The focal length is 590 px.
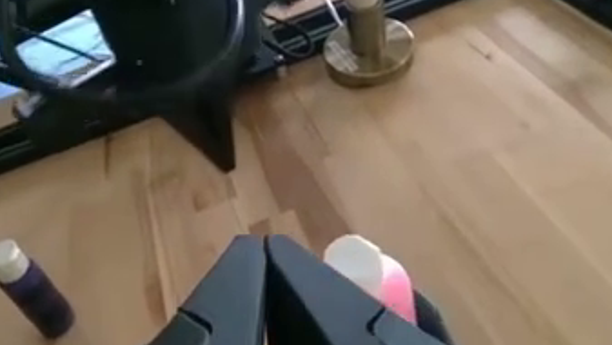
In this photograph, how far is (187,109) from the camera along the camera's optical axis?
31.6 cm

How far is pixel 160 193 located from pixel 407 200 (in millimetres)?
243

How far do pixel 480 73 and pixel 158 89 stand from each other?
418 mm

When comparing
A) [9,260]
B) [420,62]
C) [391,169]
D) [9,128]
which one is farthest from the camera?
[9,128]

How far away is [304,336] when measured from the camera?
0.254 ft

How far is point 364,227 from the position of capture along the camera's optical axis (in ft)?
1.681

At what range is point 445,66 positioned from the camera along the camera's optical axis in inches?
25.37

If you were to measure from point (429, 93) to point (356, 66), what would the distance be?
82 mm

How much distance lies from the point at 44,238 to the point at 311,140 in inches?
11.45

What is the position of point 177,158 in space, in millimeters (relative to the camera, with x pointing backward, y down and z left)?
(-623, -15, 140)

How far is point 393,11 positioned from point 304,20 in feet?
0.347

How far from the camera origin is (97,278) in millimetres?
524

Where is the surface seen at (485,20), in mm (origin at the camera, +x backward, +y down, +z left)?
(-687, -169, -196)

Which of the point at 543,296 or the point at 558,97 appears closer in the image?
the point at 543,296

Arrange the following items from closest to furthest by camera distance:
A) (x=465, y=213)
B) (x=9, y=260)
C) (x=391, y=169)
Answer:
(x=9, y=260), (x=465, y=213), (x=391, y=169)

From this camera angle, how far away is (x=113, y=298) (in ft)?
1.657

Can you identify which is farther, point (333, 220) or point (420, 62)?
point (420, 62)

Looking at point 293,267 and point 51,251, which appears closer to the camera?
point 293,267

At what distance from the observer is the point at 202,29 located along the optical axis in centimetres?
26.6

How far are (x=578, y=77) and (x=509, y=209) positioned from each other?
178mm

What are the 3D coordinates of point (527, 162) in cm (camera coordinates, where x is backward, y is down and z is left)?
(-52.9, -0.9, -18.3)

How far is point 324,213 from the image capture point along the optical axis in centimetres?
53.2

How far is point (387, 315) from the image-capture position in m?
0.076
